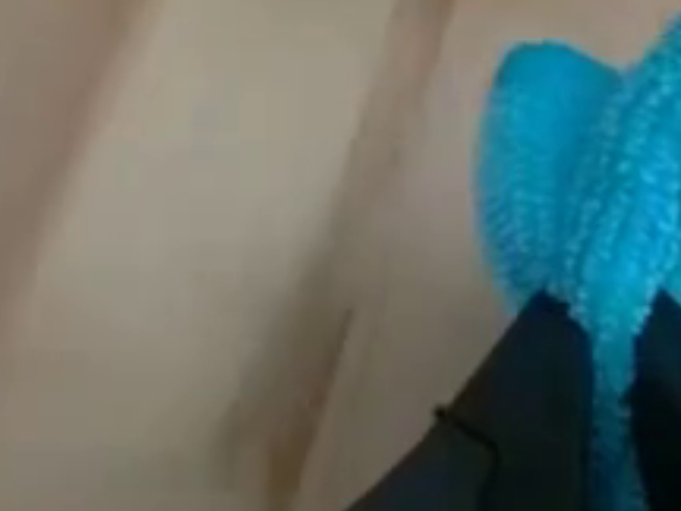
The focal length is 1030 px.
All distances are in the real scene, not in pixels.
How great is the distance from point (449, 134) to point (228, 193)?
4.1 cm

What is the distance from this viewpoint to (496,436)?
0.237ft

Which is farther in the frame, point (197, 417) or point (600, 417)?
point (197, 417)

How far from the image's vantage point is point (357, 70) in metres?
0.177

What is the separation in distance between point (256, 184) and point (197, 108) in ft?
0.050

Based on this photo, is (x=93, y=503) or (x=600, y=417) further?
(x=93, y=503)

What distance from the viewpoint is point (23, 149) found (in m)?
0.157

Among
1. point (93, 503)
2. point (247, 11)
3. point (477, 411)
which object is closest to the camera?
point (477, 411)

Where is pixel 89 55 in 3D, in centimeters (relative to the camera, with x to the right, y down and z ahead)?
(-3.8, -3.1, 16.3)

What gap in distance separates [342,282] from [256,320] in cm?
1.5

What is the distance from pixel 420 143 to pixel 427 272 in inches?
0.90

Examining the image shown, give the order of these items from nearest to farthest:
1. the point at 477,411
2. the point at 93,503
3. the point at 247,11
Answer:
the point at 477,411, the point at 93,503, the point at 247,11

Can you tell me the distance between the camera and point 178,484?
0.155 m

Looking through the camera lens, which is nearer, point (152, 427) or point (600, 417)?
point (600, 417)

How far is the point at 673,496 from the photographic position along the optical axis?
0.253ft

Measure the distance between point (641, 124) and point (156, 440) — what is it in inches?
3.38

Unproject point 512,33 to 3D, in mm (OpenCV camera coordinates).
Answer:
(33, -42, 189)

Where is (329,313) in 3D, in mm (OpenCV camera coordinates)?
(-1, 9, 167)

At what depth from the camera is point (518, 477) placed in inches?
2.60

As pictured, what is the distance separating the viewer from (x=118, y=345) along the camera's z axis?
0.156 metres

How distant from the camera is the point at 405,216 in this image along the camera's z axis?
0.573 feet

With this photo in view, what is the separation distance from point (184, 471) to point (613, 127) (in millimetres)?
83

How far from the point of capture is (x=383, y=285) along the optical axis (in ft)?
0.560
